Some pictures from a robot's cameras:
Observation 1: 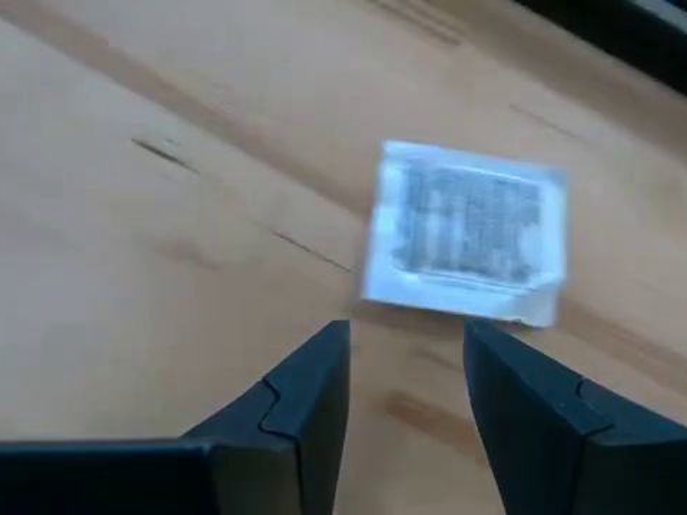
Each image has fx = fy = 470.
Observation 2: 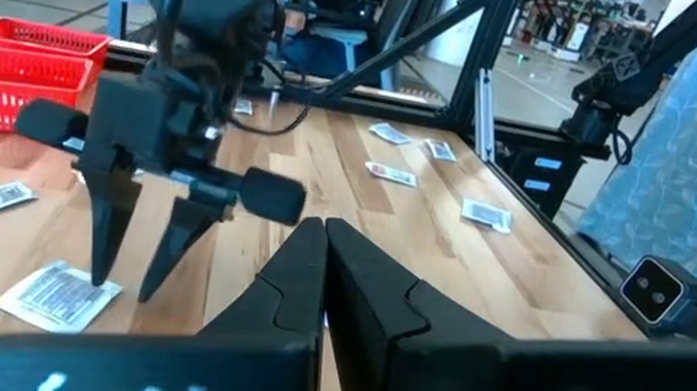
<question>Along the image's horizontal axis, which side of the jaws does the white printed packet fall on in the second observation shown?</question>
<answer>Left.</answer>
